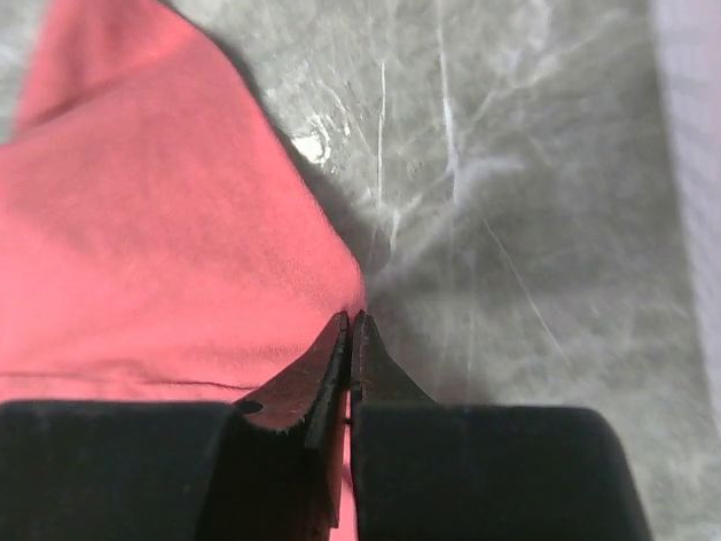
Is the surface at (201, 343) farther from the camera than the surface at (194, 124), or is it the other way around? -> the surface at (201, 343)
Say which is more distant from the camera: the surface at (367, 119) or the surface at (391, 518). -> the surface at (367, 119)
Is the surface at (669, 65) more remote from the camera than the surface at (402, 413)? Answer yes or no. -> yes
